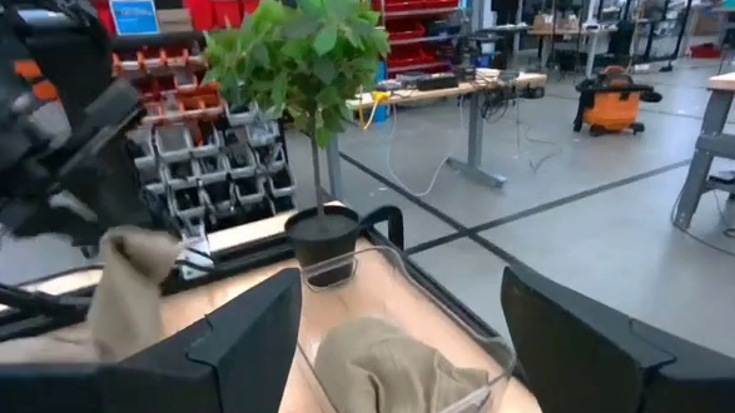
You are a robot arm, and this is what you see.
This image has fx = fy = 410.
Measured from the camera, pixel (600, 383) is 0.07 m away.
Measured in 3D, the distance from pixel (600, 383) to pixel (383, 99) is 2.41 m.
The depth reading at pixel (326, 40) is 0.46 m.
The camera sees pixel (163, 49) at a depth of 1.97 m.
